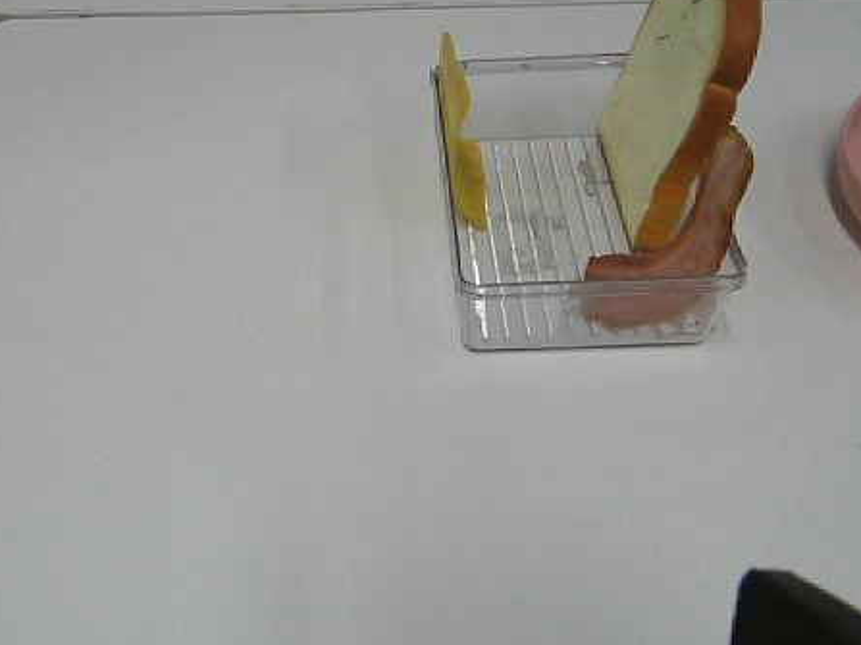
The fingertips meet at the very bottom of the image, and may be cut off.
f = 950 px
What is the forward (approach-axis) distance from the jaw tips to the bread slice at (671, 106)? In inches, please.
Approximately 15.6 inches.
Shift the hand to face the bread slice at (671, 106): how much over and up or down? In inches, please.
Right 6.5 inches; up 1.4 inches.
